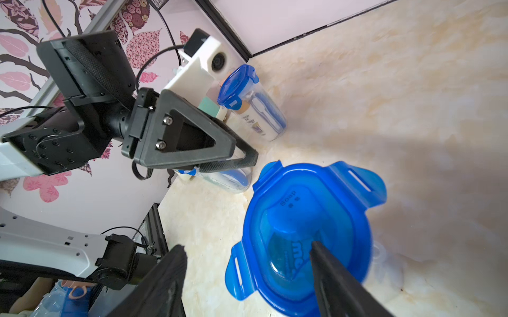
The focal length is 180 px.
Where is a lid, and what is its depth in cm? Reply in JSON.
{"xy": [311, 201], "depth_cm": 12.5}
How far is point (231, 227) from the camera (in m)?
0.371
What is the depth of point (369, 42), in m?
0.360
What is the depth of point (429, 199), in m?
0.191
